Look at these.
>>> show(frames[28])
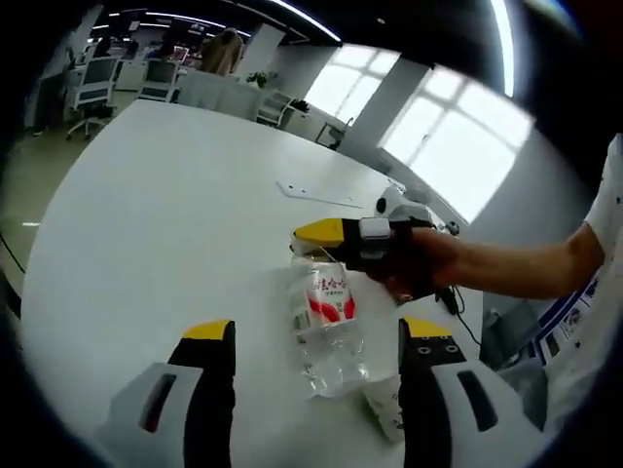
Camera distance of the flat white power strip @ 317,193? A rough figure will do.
52 cm
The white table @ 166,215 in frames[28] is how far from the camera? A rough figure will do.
21 cm
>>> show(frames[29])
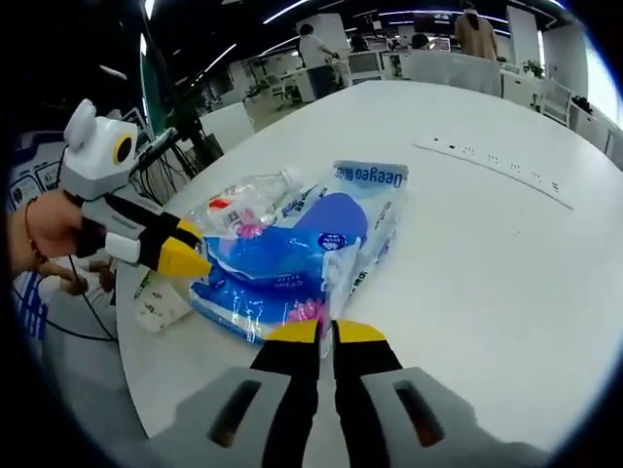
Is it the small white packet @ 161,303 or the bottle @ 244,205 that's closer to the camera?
the small white packet
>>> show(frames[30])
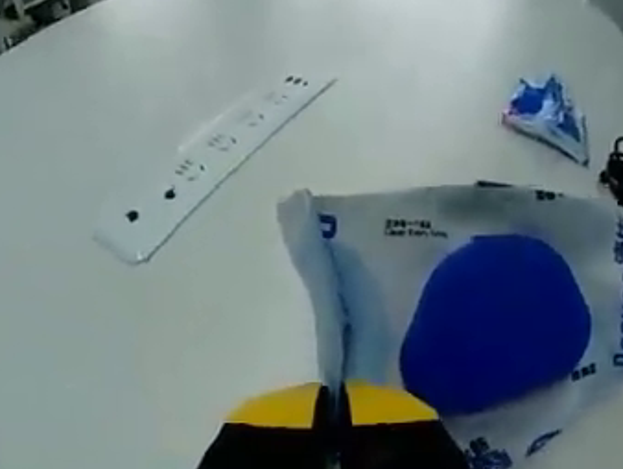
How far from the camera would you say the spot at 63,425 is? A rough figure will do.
17 cm
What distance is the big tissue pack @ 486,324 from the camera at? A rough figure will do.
14 cm
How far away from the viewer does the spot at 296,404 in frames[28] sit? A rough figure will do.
14 cm
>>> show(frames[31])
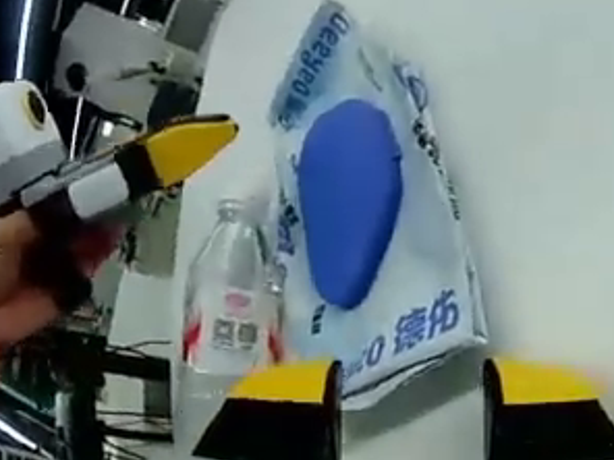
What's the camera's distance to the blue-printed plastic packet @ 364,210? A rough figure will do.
18 cm
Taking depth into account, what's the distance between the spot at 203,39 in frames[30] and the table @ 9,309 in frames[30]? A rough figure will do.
42 cm
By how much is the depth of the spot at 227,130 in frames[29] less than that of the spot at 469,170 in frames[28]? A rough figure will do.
25 cm
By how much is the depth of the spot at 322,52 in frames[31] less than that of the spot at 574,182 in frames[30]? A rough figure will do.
8 cm
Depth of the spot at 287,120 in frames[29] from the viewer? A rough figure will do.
54 cm
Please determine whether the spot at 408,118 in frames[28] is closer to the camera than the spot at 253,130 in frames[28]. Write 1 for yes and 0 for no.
0
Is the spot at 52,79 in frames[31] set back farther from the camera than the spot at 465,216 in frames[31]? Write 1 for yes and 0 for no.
1
